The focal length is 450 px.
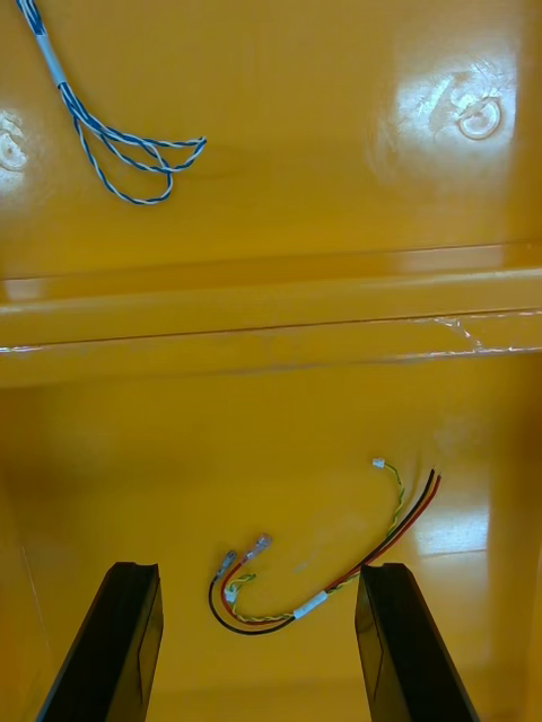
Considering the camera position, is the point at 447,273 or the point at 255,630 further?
the point at 255,630

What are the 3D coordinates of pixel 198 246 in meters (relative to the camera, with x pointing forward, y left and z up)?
(0.210, 0.030, 0.054)

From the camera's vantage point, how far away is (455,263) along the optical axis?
19.2cm

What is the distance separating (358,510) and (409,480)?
33 mm

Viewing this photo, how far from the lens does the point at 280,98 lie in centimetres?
19.3

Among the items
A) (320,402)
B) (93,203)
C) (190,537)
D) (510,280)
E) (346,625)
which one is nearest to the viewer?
(510,280)

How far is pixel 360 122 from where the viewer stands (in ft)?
0.643

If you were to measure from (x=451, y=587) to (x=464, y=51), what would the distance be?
284 millimetres

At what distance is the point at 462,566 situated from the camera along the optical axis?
0.265m

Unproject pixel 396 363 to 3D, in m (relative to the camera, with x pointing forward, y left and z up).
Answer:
(0.228, -0.069, -0.002)

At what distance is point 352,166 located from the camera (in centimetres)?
20.1

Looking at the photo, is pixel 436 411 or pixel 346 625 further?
pixel 346 625

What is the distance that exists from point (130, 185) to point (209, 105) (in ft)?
0.162

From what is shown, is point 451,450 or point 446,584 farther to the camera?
point 446,584

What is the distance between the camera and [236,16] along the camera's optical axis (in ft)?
0.602

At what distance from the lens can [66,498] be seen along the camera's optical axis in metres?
0.246

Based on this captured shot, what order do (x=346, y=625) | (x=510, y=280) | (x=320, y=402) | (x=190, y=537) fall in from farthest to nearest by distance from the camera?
1. (x=346, y=625)
2. (x=190, y=537)
3. (x=320, y=402)
4. (x=510, y=280)

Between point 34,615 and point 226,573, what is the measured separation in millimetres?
119

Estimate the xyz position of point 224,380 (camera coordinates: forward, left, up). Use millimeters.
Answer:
(229, 19, -10)

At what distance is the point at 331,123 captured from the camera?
0.643 ft

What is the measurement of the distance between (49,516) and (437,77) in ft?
0.963

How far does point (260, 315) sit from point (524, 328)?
9.5 centimetres

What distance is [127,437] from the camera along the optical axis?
0.236m
